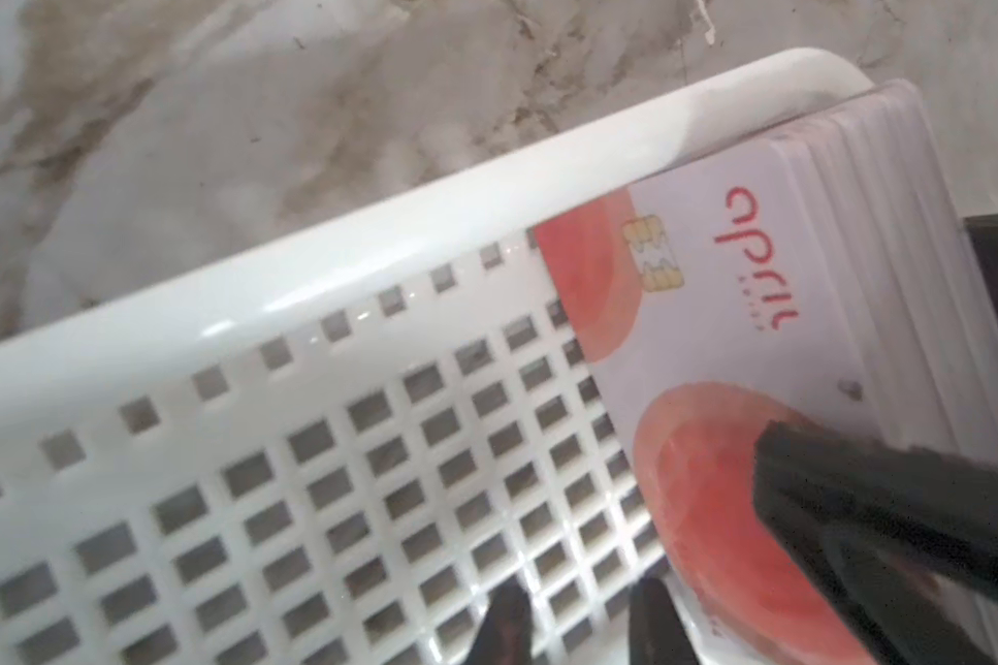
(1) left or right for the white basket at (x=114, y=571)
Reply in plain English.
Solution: My answer: left.
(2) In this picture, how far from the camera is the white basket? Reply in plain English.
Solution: It's about 93 mm away.
